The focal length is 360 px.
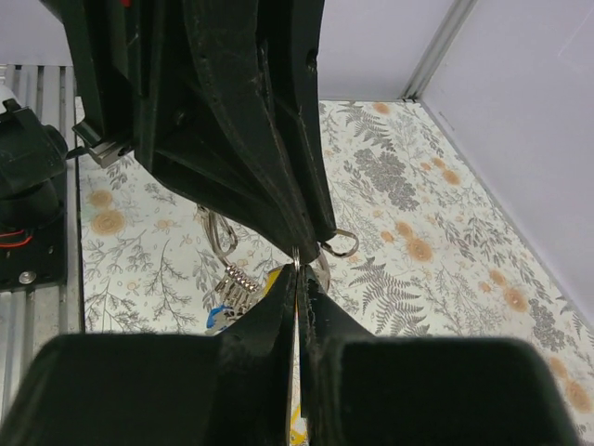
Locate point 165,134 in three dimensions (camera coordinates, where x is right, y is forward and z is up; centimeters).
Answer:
(-4.9, 13.2, 3.4)

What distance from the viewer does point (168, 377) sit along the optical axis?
3.2 cm

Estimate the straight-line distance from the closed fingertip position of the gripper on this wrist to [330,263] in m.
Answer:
0.368

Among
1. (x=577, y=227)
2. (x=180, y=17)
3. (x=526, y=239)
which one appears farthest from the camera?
(x=526, y=239)

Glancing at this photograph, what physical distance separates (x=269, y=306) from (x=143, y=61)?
0.243 ft

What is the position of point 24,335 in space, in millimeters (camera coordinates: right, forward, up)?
(-276, 360, -109)

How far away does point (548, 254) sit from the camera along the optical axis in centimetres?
65.3

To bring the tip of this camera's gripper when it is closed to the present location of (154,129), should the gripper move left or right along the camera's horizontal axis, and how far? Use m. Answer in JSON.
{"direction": "left", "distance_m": 0.050}

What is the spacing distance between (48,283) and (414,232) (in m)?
0.504

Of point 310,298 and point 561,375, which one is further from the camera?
point 561,375

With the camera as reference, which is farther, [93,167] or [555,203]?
[555,203]

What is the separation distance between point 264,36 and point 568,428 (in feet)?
0.368

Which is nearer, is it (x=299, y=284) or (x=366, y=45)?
(x=299, y=284)

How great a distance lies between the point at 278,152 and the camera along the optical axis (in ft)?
0.412

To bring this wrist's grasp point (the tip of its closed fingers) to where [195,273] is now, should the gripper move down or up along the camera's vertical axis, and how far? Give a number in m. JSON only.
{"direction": "down", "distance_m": 0.039}

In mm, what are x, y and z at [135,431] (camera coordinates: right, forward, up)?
(-13, 29, -17)

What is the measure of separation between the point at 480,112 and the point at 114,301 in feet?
2.451

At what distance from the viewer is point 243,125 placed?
4.28 inches

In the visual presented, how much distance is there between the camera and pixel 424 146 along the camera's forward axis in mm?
748

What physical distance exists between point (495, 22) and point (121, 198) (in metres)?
0.740

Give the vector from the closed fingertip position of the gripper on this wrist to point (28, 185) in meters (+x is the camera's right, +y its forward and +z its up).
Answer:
(-0.261, 0.196, 0.059)

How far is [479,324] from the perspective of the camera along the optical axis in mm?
522

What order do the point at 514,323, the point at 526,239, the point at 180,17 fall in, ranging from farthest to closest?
the point at 526,239, the point at 514,323, the point at 180,17

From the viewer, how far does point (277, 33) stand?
108 mm

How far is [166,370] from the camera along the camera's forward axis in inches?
1.28

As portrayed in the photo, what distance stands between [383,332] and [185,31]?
447 mm

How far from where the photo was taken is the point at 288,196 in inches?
5.34
